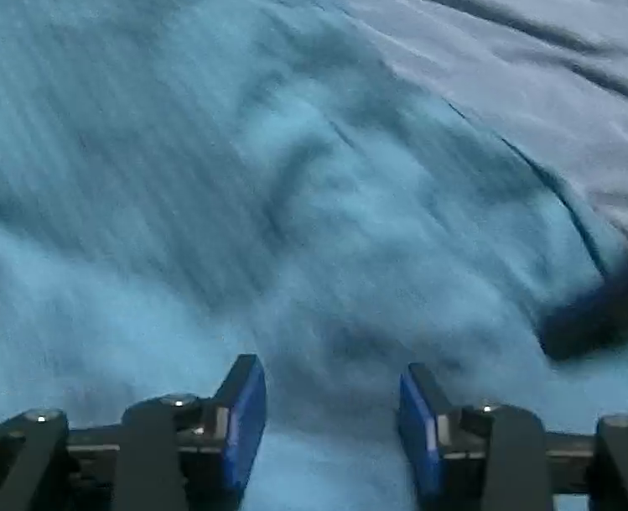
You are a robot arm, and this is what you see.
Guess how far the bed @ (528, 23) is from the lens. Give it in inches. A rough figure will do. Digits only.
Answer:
25
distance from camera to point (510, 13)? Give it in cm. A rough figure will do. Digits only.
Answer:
64
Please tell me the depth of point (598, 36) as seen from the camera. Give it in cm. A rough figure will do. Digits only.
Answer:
61
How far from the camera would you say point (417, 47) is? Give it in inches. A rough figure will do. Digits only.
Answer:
22
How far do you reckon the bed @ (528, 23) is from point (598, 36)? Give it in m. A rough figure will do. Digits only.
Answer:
0.08
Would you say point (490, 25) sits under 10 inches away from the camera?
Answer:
No
